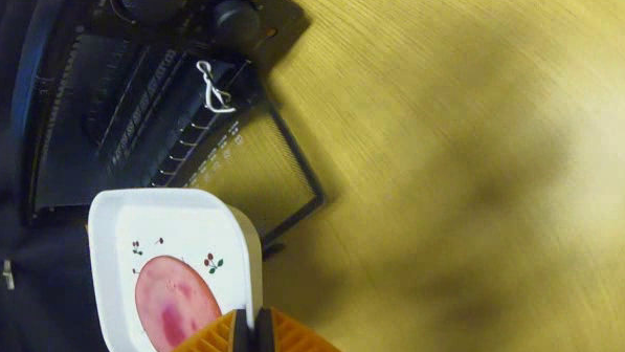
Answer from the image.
Question: Need depth of the lowered door located at (266,172) from the camera.
Answer: 31.1 cm

Question: What's the distance from my viewpoint to the tabletop located at (499,130)?
Answer: 19.6 cm

Question: Estimate the real-world distance between the tabletop located at (499,130) and the lowered door located at (266,172).
Answer: 20.2 cm

Question: What's the camera's distance to the white plate located at (121,268)?
Answer: 21.6 cm

Question: the surface at (545,132) further from lens than the surface at (348,261)
Answer: no

Question: I want to know how far the surface at (240,202) is from the camera.
Answer: 33.3 cm

Question: Work out how far the surface at (318,218) is from the camera's viewpoint.
Answer: 28.8 cm

Question: What distance is the surface at (342,74) from the camera at?
Answer: 26.4 cm

